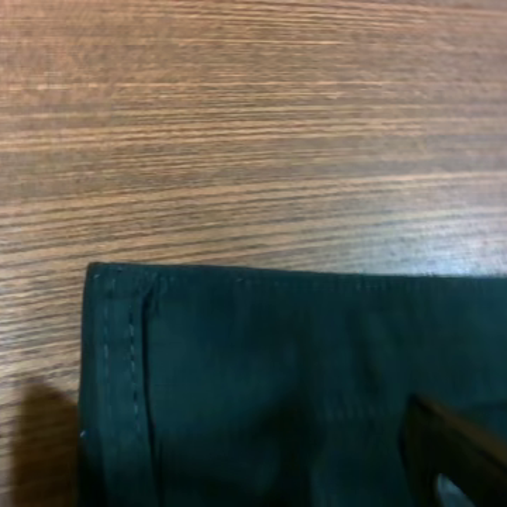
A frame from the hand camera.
So how far away from us is the fabric at (255, 368) in this picture in centimetres?
Answer:
12.4 centimetres
Looking down from my wrist, is the fabric at (255, 368) off to my left? (Y/N)
Answer:
N
